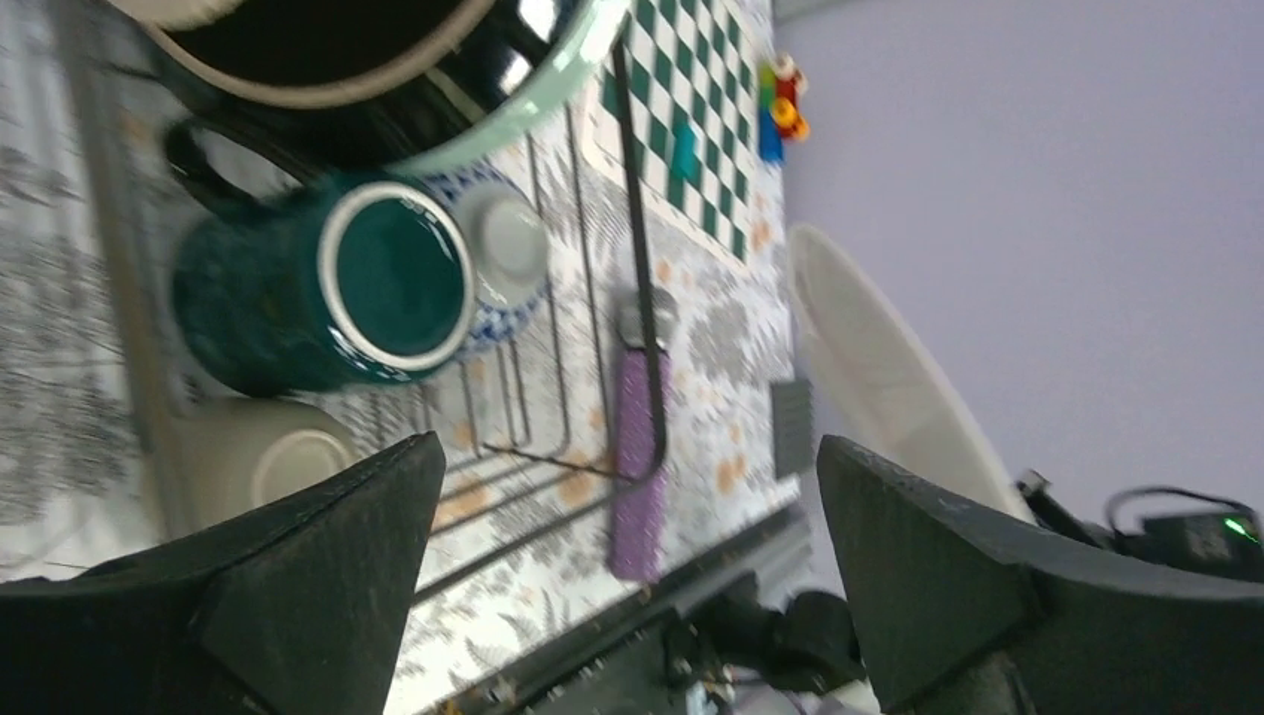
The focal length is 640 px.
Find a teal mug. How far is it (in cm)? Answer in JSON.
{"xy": [322, 279], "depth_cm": 21.1}
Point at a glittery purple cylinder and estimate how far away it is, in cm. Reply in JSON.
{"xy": [638, 507], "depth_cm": 51.1}
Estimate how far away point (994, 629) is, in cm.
7.5
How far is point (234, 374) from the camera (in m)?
0.248
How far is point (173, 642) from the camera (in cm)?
6.3
